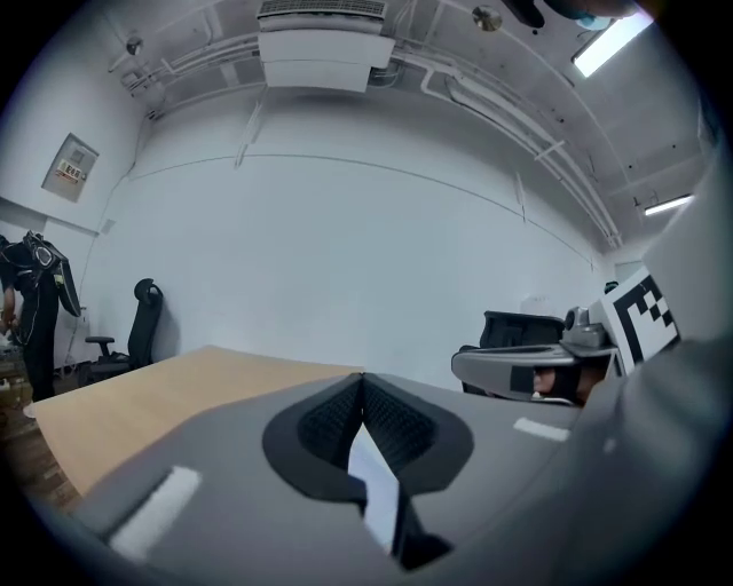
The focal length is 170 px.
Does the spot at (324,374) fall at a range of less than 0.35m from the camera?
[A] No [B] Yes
[A] No

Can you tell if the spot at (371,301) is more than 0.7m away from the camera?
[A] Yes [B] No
[A] Yes

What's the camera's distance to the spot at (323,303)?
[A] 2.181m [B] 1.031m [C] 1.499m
[B] 1.031m

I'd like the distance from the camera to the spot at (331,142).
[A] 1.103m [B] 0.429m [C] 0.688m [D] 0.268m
[A] 1.103m

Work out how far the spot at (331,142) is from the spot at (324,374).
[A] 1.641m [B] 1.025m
[A] 1.641m

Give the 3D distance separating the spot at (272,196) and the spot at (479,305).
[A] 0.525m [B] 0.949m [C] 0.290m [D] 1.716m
[D] 1.716m

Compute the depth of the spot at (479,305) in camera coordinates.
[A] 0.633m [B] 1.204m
[B] 1.204m

